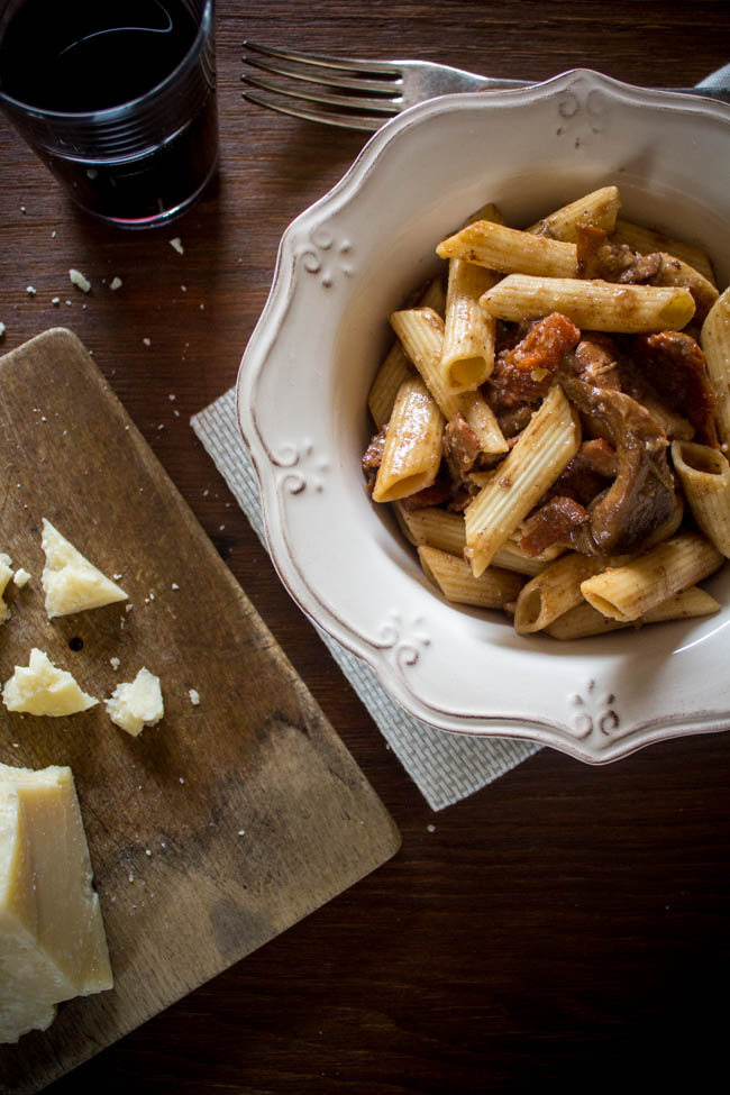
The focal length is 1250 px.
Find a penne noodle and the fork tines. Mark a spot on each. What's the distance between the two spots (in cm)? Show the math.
Penne noodle: at (592, 303), depth ≈ 32.1 cm
Fork tines: at (322, 87), depth ≈ 39.0 cm
Gap in the image plane ≈ 10.9 cm
Depth gap = 39.0 − 32.1 = 6.9 cm
Straight-line distance = √(gap in the image plane² + depth gap²) = √(10.9² + 6.9²) = 12.9 cm
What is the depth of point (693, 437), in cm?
33.0
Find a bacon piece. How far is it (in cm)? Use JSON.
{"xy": [632, 473], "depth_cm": 31.2}
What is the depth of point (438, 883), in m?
0.399
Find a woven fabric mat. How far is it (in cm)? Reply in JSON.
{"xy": [399, 729], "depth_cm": 38.5}
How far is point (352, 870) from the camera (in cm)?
38.5
